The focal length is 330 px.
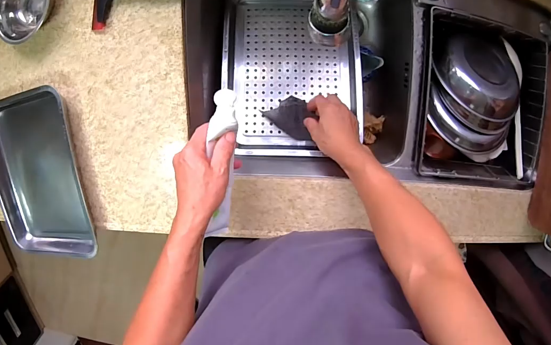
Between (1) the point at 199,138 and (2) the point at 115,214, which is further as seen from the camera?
(2) the point at 115,214

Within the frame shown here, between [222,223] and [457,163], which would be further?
[457,163]

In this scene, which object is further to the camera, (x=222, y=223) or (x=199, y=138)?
(x=222, y=223)

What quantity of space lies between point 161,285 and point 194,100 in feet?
1.009

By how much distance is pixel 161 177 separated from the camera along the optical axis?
0.561 meters

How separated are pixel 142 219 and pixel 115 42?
331mm

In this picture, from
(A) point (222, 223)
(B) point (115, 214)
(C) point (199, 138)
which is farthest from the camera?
(B) point (115, 214)

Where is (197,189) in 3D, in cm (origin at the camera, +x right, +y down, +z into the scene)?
(-9.4, 2.0, 39.2)

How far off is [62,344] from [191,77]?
2.382 metres

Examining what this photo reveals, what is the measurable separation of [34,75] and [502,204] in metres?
0.945

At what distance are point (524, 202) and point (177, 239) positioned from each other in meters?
0.665

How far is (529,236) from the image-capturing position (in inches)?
22.13

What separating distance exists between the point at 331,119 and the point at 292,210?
169mm

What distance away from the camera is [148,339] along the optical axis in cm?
33.1

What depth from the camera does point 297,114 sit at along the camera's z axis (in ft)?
1.986

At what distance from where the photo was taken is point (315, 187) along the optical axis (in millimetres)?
552

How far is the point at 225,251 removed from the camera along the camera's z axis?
1.887 ft

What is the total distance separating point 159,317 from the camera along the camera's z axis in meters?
0.345

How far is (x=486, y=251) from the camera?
629 mm

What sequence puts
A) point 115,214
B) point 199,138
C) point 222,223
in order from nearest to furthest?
point 199,138 → point 222,223 → point 115,214

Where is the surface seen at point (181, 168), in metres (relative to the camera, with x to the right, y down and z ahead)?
(-0.117, -0.006, 0.402)

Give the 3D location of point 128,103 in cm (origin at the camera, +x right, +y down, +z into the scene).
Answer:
(-24.4, -12.2, 51.0)

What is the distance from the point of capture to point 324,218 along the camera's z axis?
0.575 m
